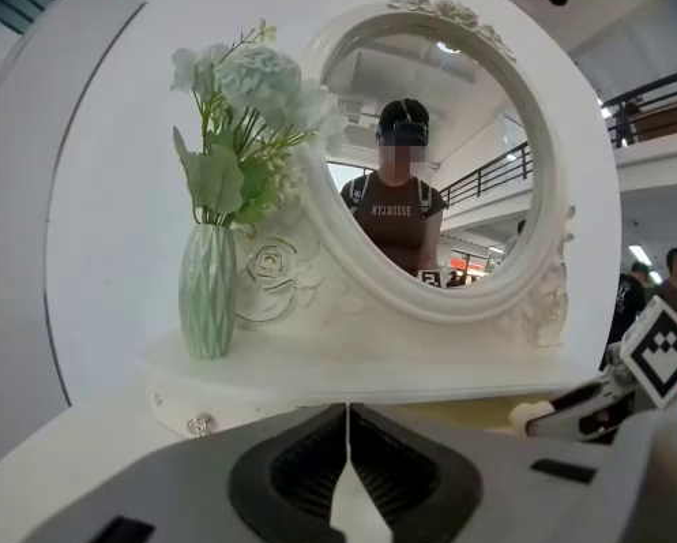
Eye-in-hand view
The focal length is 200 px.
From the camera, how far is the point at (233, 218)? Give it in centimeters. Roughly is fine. 17cm
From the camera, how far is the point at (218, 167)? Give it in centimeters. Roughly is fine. 14cm
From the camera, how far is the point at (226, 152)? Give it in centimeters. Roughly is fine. 13cm
